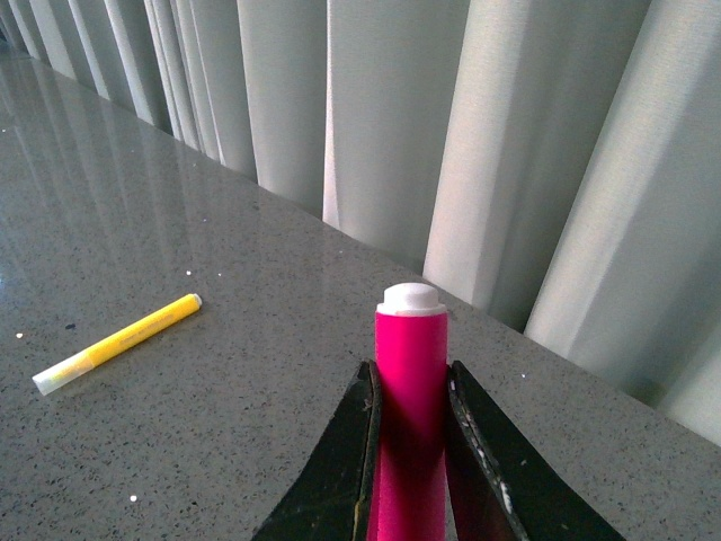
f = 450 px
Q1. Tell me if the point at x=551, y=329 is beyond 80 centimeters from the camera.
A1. No

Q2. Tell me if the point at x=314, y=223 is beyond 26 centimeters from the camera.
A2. Yes

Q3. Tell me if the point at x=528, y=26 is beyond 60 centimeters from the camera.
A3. No

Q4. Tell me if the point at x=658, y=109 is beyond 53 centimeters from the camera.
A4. No

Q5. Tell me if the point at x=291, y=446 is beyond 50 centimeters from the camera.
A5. No

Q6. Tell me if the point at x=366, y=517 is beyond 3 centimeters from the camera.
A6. Yes

